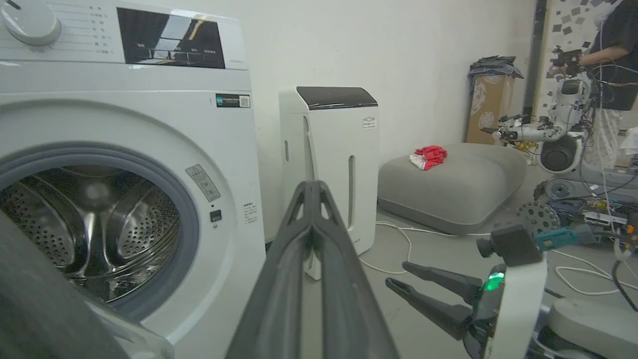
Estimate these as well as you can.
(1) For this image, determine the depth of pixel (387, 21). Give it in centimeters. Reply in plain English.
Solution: Its depth is about 130.0 cm.
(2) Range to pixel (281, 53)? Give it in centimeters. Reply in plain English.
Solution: That's 102.0 cm.
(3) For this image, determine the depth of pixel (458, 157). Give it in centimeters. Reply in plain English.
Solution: About 141.1 cm.
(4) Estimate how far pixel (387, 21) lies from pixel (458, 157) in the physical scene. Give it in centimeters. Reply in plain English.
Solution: That's roughly 86.8 cm.
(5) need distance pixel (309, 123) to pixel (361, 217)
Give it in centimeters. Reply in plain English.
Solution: Close to 49.4 cm.
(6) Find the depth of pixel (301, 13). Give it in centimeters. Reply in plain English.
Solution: I'd estimate 102.6 cm.
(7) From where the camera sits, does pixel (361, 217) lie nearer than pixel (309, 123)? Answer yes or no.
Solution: no
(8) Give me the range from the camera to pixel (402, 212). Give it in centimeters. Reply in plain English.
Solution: Somewhere near 140.9 cm.
